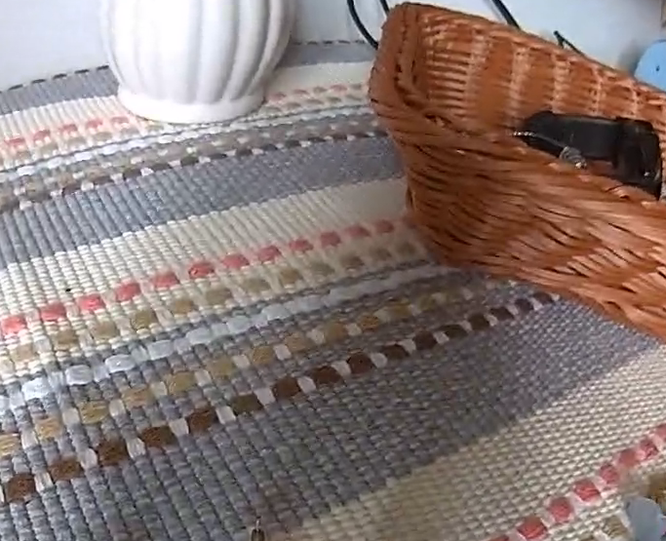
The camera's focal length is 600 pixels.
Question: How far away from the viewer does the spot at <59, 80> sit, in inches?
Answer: 12in

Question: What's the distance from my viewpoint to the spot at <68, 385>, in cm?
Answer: 15cm

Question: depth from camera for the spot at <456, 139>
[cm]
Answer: 17cm

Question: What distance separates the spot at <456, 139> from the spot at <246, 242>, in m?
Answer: 0.09m

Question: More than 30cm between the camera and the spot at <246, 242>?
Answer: no

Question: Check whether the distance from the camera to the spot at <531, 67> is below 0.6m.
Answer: yes

